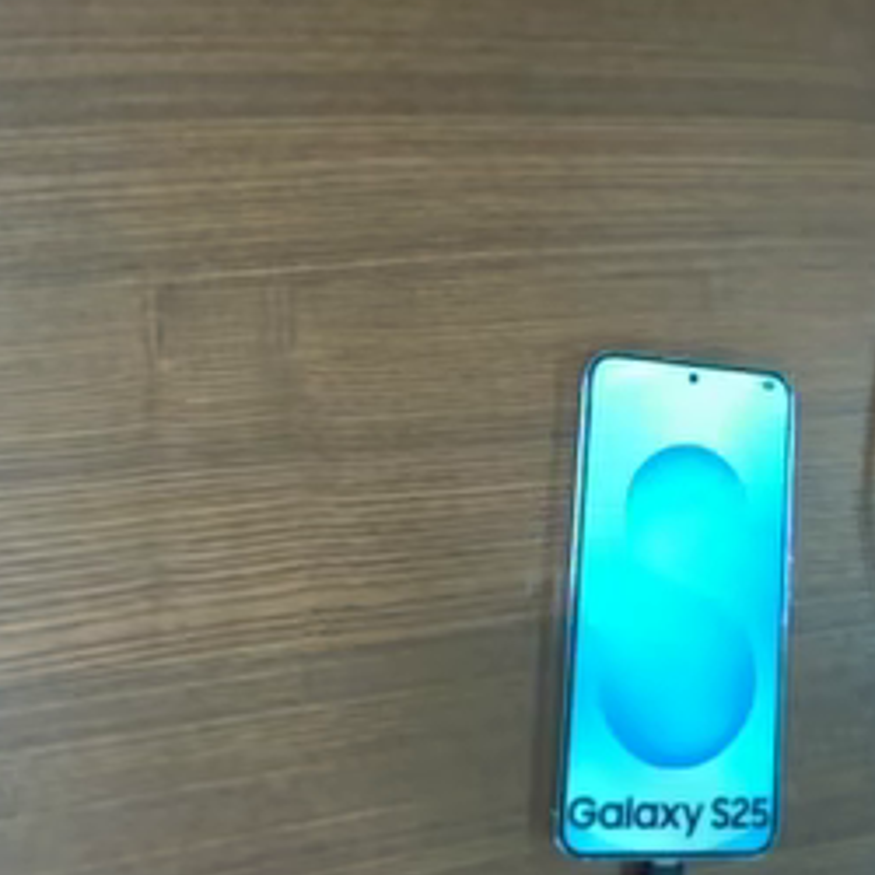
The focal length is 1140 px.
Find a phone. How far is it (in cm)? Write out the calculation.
Location: (673, 712)
Edges: (664, 854), (694, 365)
Size in pixels = sqrt((694 - 664)^2 + (854 - 365)^2) = 490 px
Actual size: about 14.4 cm
Distance from the camera = focal length * actual size / size in pixels = 1140 * 14.4 / 490 = 33.5 cm
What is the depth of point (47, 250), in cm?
30.7
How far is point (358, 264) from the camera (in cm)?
33.4
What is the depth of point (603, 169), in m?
0.36
